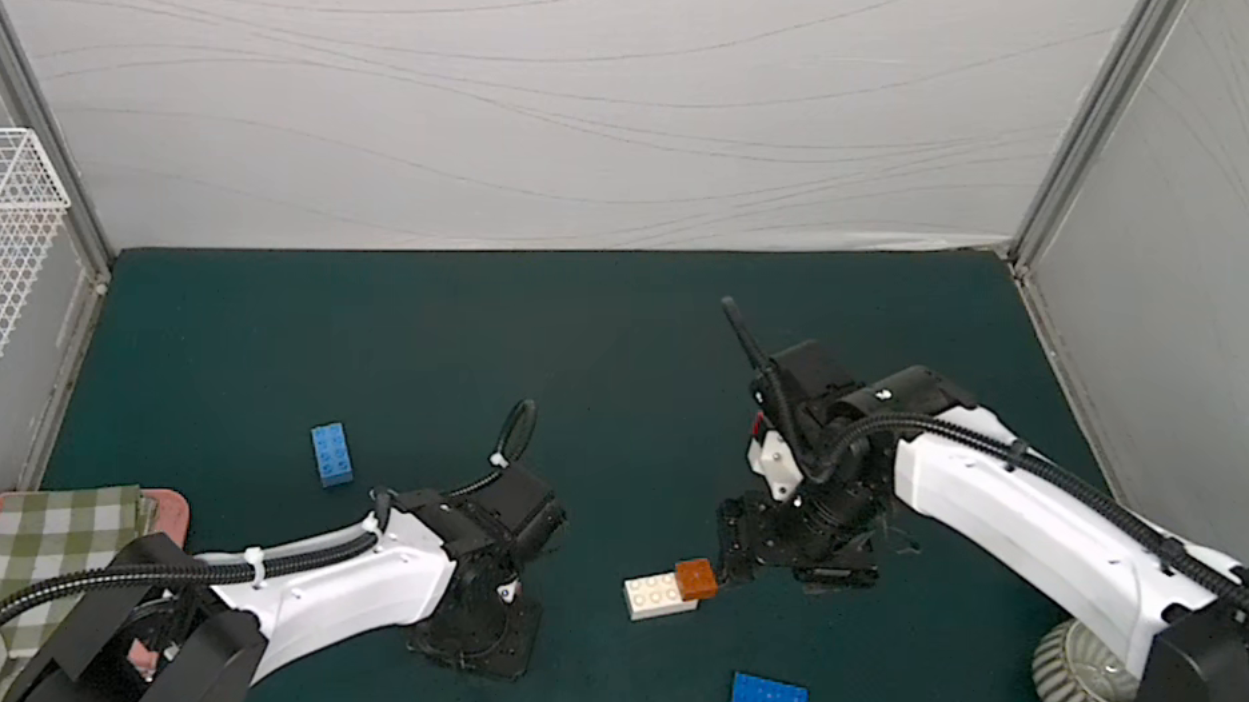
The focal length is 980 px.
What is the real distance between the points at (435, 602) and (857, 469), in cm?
28.7
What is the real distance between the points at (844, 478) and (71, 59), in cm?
89.9
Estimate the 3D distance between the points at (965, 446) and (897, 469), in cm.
4.6
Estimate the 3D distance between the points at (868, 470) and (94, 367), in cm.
88.3
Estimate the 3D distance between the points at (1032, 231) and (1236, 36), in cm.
34.0
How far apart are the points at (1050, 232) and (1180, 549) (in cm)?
85.2
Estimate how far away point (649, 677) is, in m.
0.90
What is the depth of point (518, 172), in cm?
119.1
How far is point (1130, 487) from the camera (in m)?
1.09
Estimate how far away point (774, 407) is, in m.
0.72
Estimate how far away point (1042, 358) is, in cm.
115.2
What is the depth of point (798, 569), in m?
0.75
